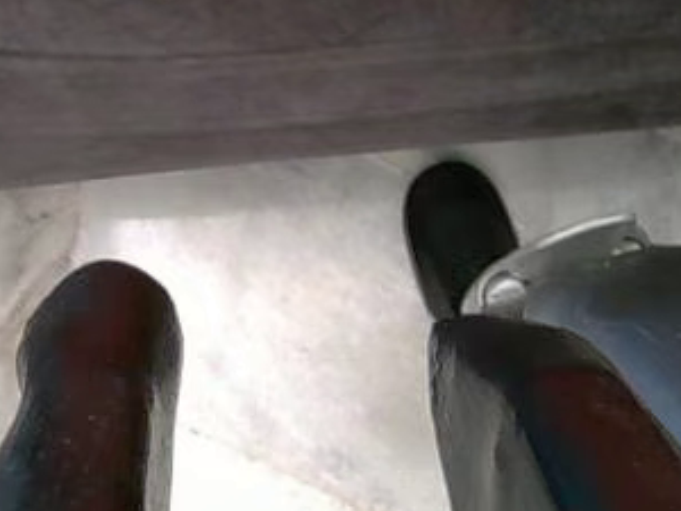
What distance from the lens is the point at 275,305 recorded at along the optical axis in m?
0.645

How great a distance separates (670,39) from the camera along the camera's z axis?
262 millimetres

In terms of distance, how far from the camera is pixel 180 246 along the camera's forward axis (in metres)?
0.647

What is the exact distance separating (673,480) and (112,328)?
4.7 cm

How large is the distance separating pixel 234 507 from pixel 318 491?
0.202 feet

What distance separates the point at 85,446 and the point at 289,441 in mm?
596

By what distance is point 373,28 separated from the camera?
25.3 centimetres

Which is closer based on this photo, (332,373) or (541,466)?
(541,466)

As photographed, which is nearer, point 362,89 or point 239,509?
point 362,89

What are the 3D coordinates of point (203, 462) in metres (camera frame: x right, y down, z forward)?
(-0.099, 0.148, 0.652)

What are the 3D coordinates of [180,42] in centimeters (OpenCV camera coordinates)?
(-4.4, -5.9, 25.4)

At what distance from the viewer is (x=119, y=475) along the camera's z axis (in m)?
0.063

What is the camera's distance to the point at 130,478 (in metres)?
0.064

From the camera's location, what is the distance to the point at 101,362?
0.246 feet

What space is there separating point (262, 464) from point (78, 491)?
1.986ft

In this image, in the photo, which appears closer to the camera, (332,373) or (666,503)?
(666,503)

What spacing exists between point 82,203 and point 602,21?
470mm

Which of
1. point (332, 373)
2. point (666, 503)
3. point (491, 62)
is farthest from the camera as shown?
point (332, 373)

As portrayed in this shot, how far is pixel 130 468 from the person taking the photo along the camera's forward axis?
0.064 meters

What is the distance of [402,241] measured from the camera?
640mm

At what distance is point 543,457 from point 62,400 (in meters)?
0.037

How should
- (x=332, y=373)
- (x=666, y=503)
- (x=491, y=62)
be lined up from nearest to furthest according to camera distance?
(x=666, y=503) < (x=491, y=62) < (x=332, y=373)

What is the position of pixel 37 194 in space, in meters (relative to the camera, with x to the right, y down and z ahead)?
(-0.219, -0.044, 0.652)
